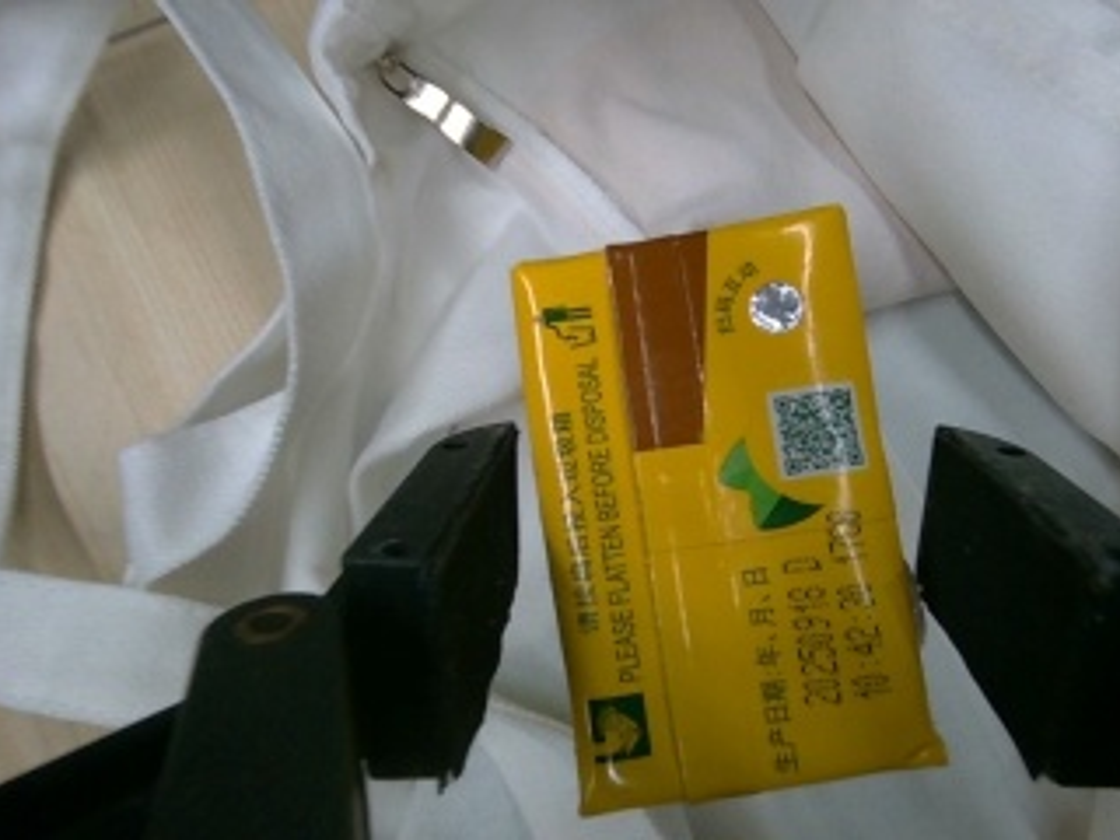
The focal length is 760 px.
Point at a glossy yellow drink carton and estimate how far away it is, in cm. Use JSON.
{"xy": [726, 568], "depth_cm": 8.3}
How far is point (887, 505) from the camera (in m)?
0.08
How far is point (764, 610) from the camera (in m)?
0.08
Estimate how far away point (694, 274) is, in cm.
8.6
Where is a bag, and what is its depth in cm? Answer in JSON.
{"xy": [1097, 162], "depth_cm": 17.0}
